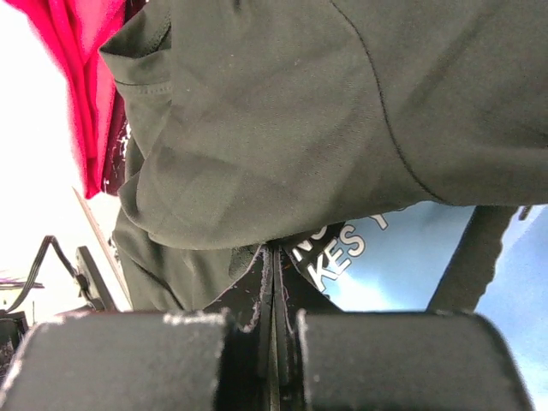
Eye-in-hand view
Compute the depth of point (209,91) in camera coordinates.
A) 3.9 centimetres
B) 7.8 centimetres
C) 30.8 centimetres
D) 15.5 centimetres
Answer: D)
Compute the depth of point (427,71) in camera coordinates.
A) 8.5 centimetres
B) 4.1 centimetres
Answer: A)
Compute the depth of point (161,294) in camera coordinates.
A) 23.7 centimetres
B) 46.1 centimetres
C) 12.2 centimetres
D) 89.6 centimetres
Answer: A)
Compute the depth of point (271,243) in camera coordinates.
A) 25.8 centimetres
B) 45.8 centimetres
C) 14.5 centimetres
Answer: C)
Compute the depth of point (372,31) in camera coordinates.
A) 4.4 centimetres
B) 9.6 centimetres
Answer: B)
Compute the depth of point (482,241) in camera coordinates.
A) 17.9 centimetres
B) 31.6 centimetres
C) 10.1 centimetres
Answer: C)
